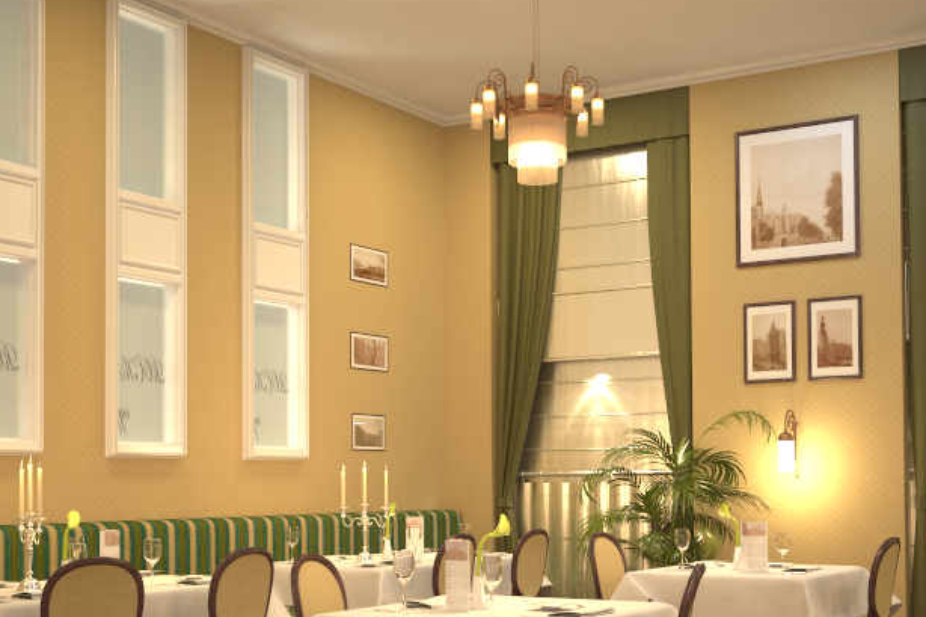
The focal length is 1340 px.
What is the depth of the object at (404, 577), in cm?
525.9
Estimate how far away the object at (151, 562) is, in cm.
656.0
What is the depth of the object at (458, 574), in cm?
523.2
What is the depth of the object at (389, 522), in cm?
888.4
